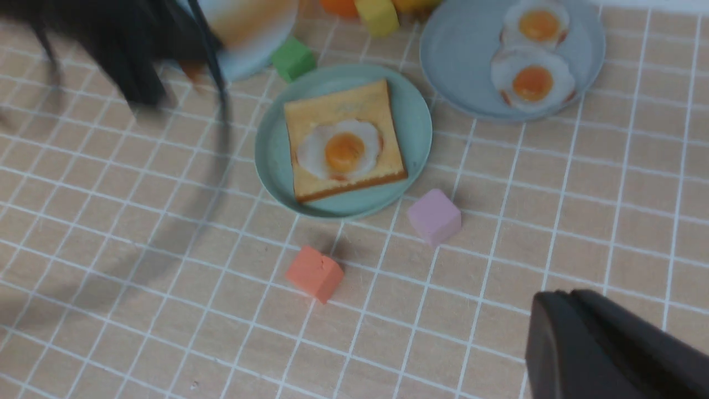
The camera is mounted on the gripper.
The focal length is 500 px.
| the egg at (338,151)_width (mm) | 87 |
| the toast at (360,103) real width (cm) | 10.9 |
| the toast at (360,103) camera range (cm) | 52.9 |
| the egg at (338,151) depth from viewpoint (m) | 0.498 |
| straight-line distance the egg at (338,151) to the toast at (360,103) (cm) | 6.6 |
